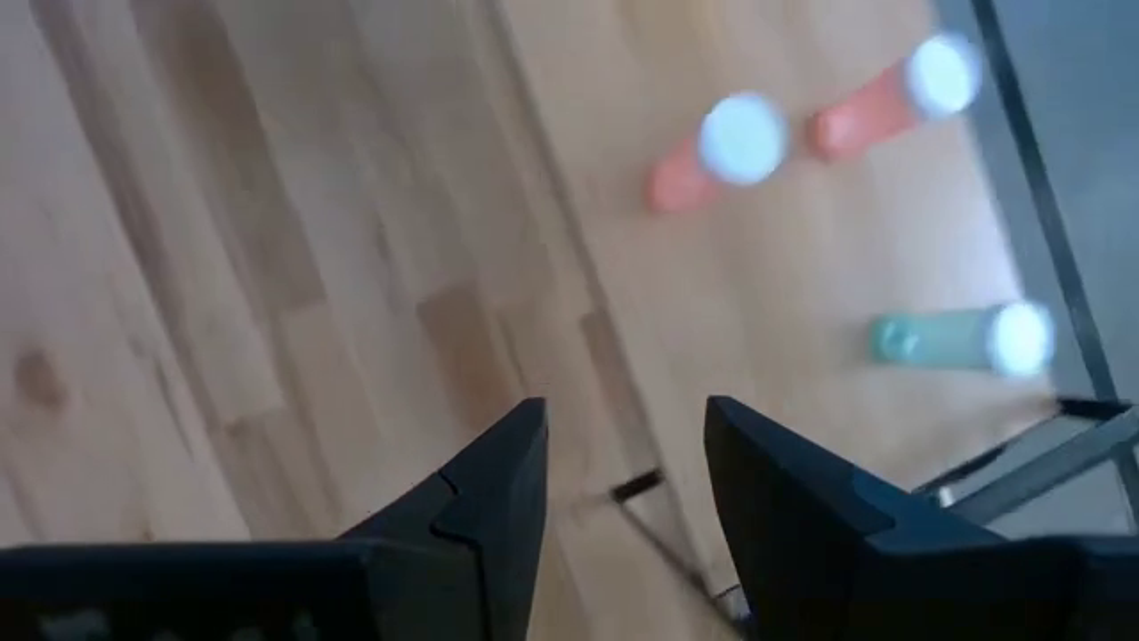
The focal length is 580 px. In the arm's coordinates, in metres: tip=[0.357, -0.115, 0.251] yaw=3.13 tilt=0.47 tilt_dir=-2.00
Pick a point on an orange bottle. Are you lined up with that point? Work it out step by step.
Orange bottle: pixel (922, 89)
Going straight down, the gripper lands at: (513, 376)
Offset right in the image ≈ 0.115 m
Offset up in the image ≈ 0.101 m
Image right, in the arm's axes = (cos(yaw), sin(yaw)) = (cos(3.13), sin(3.13)) = (-1.000, 0.012)
Image up, in the arm's axes = (-sin(yaw), cos(yaw)) = (-0.012, -1.000)
Move = offset right × image right + offset up × image up = 0.115 × (-1.000, 0.012) + 0.101 × (-0.012, -1.000) = (-0.116, -0.100) m
New position = tip + move = (0.357, -0.115) + (-0.116, -0.100) = (0.241, -0.215) m
Length of the move = √((-0.116)² + (-0.100)²) = 0.153 m
Lined up (within 0.02 m)? 0.153 ≥ 0.02, so no
